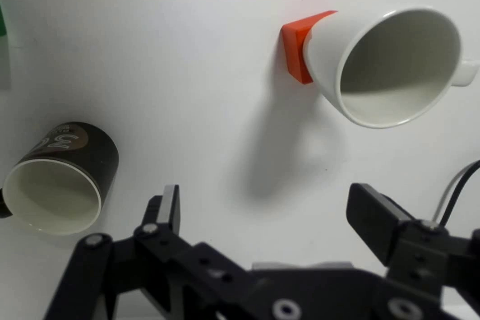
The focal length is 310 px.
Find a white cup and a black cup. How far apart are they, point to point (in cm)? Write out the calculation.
White cup: pixel (383, 58), depth ≈ 23.2 cm
Black cup: pixel (58, 181), depth ≈ 36.4 cm
Difference across the image ≈ 32.2 cm
Depth difference = 36.4 - 23.2 = 13.2 cm
Straight-line distance = √(difference across the image² + depth difference²) = √(32.2² + 13.2²) = 34.8 cm
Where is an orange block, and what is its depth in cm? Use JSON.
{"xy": [297, 29], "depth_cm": 26.6}
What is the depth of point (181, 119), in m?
0.353
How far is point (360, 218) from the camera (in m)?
0.150
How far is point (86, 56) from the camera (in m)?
0.317
